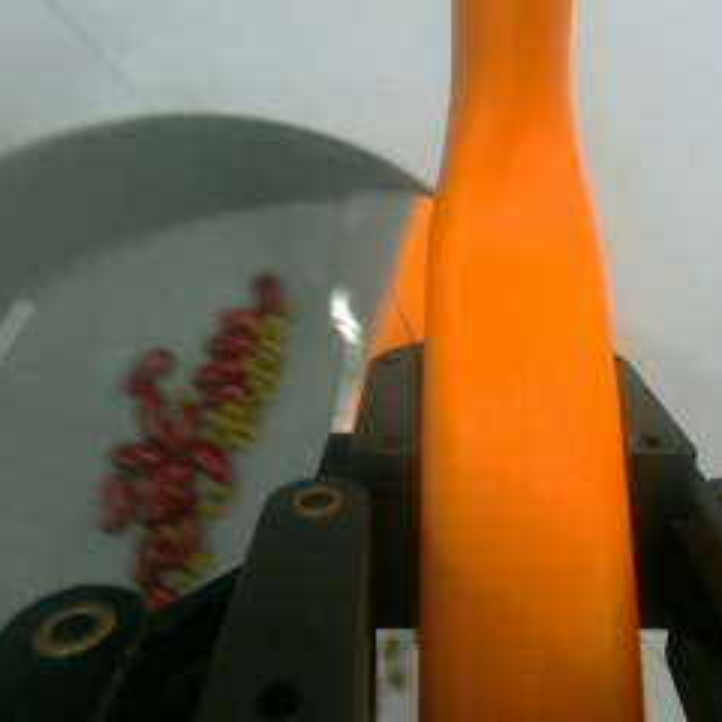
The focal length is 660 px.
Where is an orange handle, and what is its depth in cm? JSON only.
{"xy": [527, 606], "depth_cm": 6.7}
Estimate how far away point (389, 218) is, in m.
0.218
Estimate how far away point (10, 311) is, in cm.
22.2
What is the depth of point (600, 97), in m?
0.229
